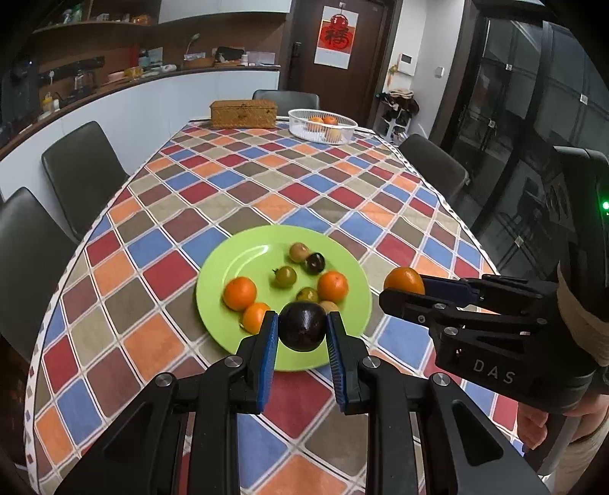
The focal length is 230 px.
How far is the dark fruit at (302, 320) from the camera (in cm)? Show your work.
Real span ≈ 2.6 cm
Edges: (302, 301), (302, 352)
Span in the image = 352 - 301 = 51 px
Depth = focal length * real span / span in the image = 230 * 2.6 / 51 = 11.7 cm
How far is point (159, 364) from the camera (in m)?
0.208
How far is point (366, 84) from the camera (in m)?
1.818
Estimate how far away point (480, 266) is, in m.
0.410
